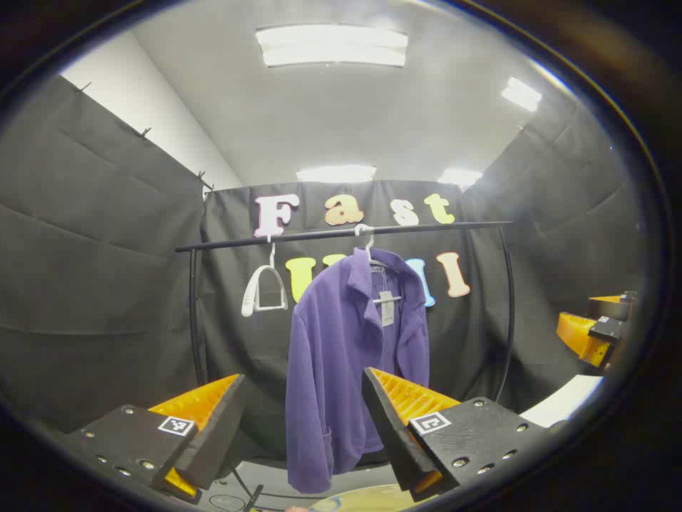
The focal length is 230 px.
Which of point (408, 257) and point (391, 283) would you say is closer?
point (391, 283)

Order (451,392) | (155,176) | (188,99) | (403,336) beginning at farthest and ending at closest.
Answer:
(188,99) → (451,392) → (155,176) → (403,336)

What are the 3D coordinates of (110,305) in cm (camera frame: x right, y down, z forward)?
(-83.0, 21.2, 48.9)

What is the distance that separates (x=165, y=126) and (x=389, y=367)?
7.175 ft

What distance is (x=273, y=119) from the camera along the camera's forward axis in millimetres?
2066

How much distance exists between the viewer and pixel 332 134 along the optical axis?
2.400 metres

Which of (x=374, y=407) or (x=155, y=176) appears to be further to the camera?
(x=155, y=176)

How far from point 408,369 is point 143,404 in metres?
1.006

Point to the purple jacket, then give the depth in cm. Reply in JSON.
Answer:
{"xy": [350, 356], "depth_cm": 40.9}

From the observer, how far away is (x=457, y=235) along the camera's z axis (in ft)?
4.276

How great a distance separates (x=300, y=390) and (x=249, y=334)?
0.782 meters

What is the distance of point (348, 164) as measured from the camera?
301.8 centimetres

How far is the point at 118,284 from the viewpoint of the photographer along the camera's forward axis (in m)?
0.556

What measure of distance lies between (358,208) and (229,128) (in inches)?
78.90

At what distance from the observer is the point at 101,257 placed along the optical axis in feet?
1.605

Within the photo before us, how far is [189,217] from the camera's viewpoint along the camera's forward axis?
3.678 feet

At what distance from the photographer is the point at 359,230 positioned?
53.9 centimetres

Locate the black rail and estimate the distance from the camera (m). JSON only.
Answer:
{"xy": [339, 233], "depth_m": 0.549}

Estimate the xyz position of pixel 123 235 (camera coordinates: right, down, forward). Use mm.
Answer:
(-894, -108, 619)
